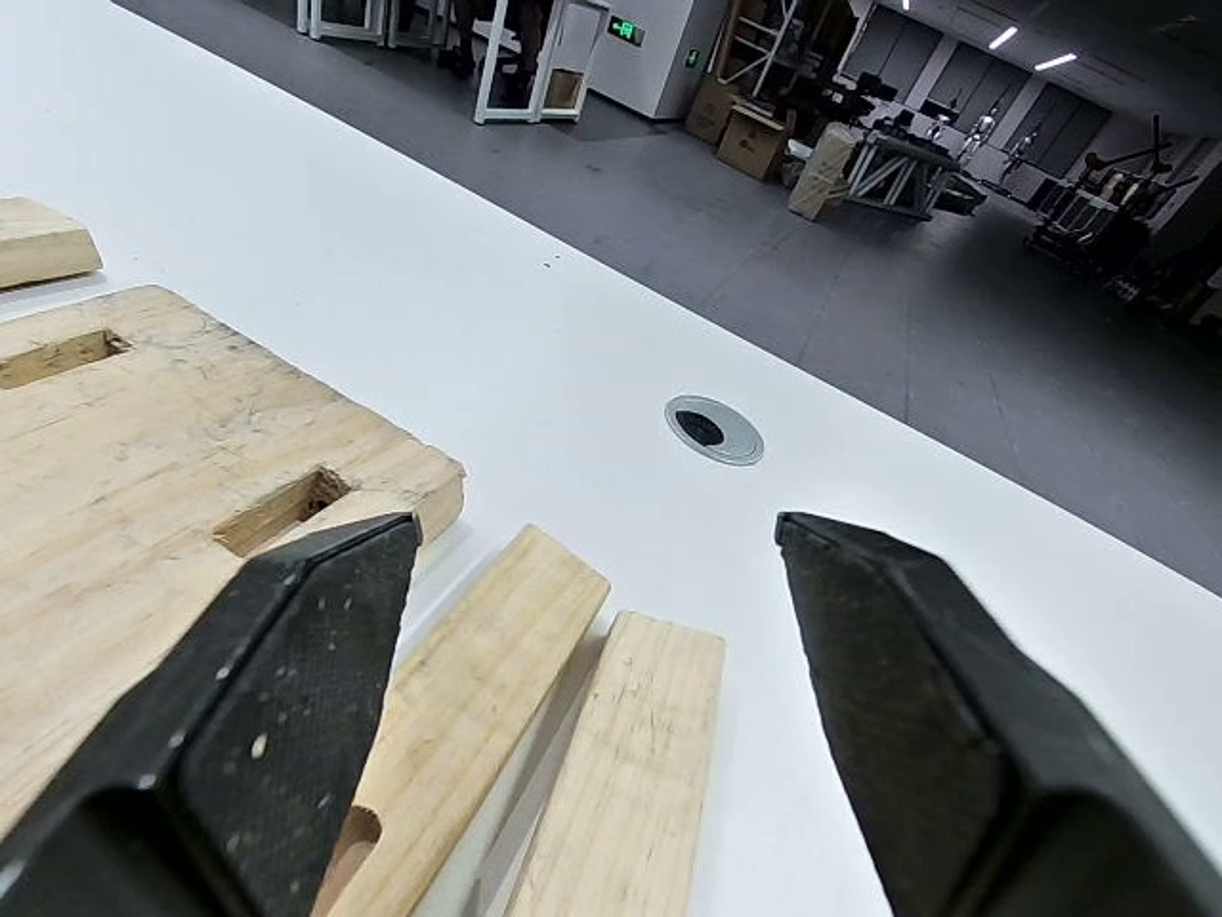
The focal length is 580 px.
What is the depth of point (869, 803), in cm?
7.2
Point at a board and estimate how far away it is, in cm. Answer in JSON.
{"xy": [613, 845], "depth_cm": 13.1}
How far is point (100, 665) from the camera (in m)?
0.119
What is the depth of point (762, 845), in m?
0.166
